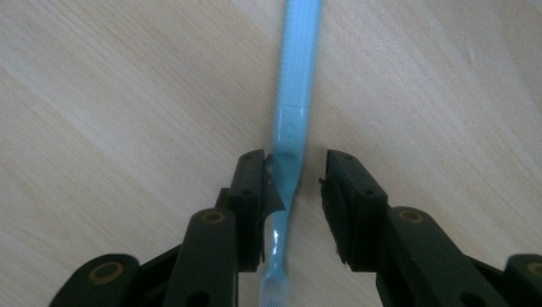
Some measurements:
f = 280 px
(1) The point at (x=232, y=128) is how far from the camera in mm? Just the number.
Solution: 113
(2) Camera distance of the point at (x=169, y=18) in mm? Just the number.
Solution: 104
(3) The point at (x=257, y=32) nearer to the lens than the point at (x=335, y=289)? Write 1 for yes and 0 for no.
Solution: 1
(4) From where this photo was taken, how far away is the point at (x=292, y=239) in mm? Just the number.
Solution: 124
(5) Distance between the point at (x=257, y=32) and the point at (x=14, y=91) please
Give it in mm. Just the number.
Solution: 103
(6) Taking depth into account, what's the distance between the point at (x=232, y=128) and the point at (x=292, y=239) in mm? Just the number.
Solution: 56
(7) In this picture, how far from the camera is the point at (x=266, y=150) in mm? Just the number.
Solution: 111
